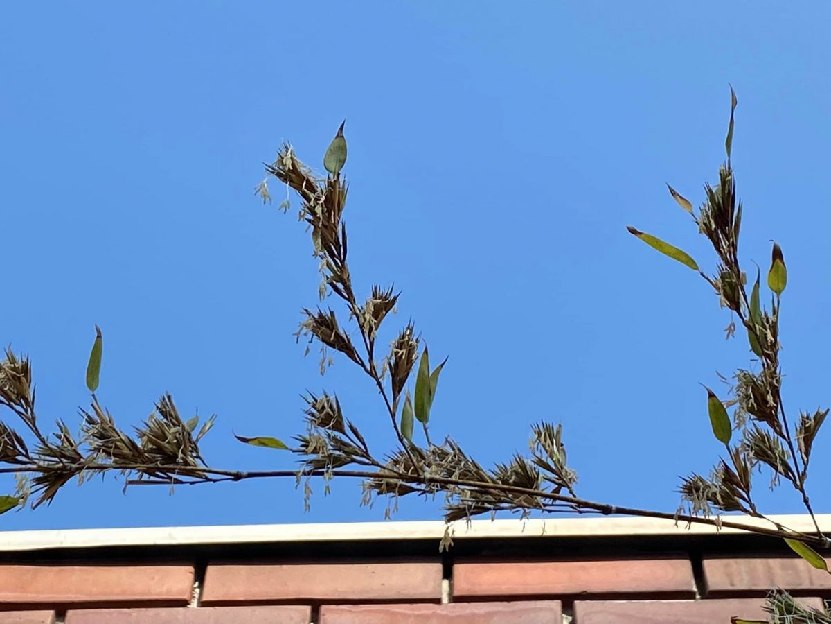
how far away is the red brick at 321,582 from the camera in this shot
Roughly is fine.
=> Around 116 centimetres.
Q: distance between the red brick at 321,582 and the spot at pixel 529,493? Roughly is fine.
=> My estimate is 29 centimetres.
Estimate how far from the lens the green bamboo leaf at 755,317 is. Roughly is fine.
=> Close to 95 centimetres.
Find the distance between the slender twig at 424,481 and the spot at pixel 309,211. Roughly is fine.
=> ~20 centimetres
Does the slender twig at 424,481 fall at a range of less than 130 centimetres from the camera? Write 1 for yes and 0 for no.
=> 1
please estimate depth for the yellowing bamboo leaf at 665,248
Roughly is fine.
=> About 97 centimetres from the camera.
